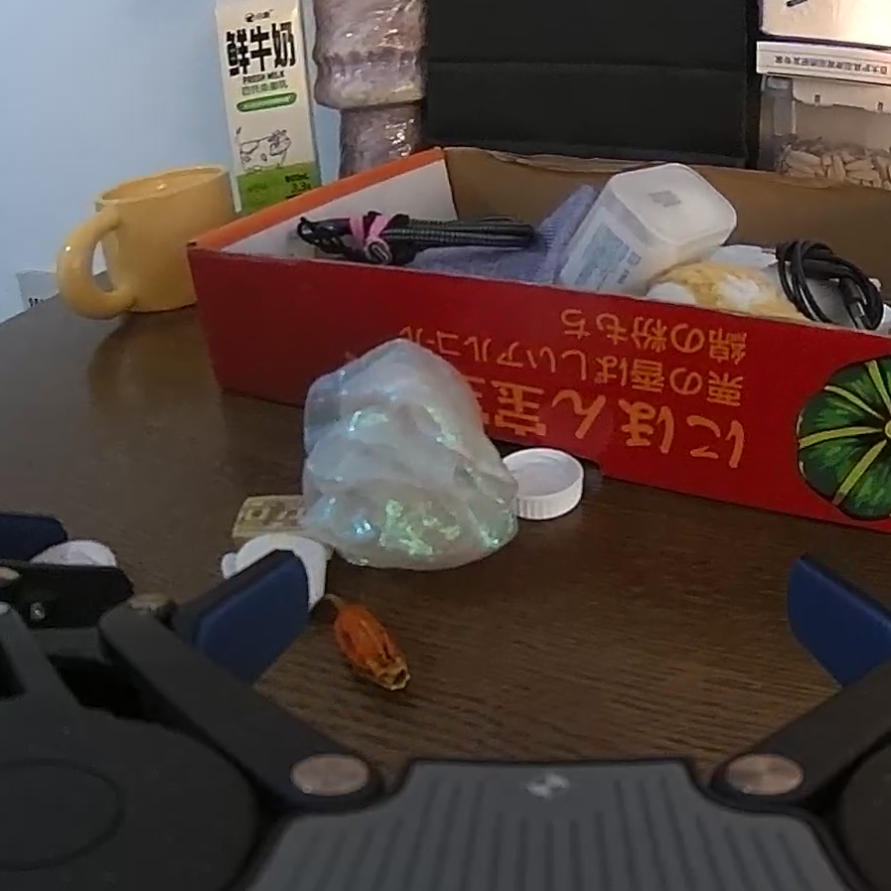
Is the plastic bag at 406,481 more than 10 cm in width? No.
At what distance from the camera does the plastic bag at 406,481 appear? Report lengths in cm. ~19.1 cm.
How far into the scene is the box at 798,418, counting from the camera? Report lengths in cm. ~21.9 cm.
